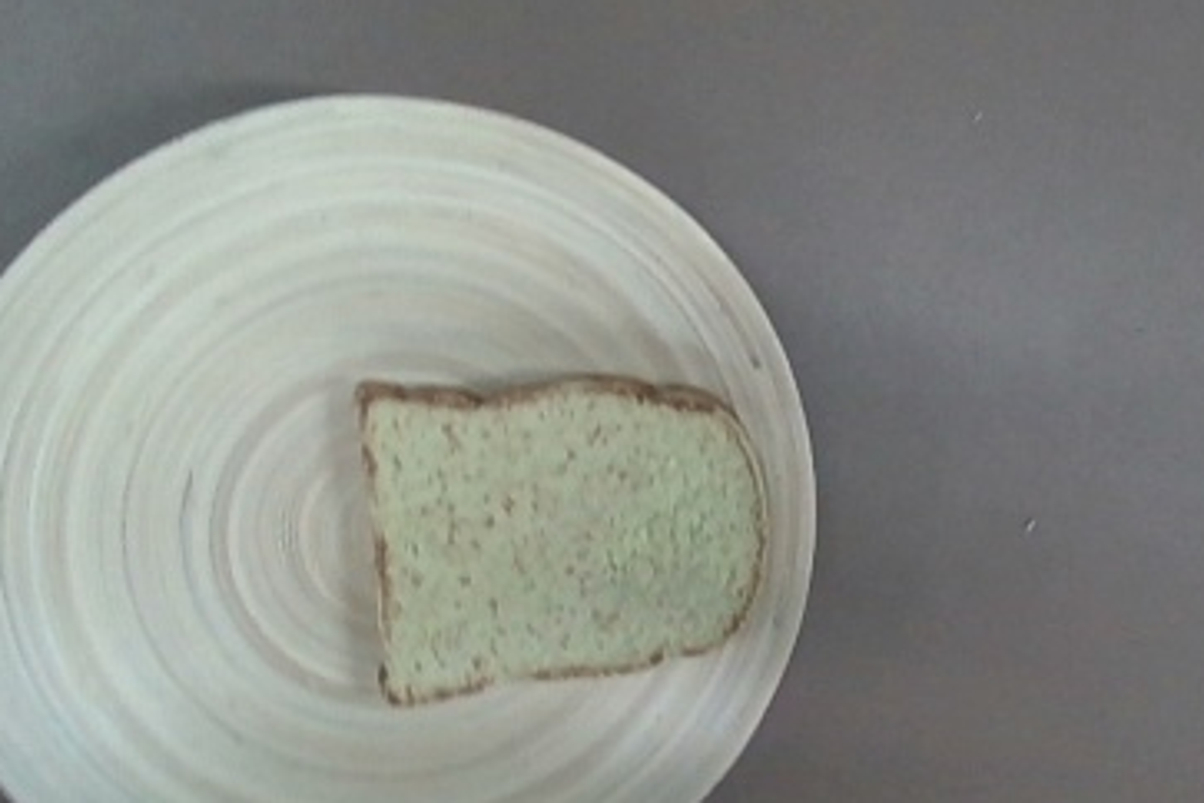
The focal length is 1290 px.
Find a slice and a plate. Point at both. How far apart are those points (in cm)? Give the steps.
Slice: pixel (572, 532), depth ≈ 47.3 cm
Plate: pixel (147, 592), depth ≈ 44.0 cm
Gap in the image plane ≈ 14.2 cm
Depth gap = 47.3 - 44.0 = 3.3 cm
Total distance = sqrt(gap in the image plane^2 + depth gap^2) = sqrt(14.2^2 + 3.3^2) = 14.6 cm
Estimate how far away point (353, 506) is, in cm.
46.8
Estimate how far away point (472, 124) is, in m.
0.427
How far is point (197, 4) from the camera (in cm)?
41.8
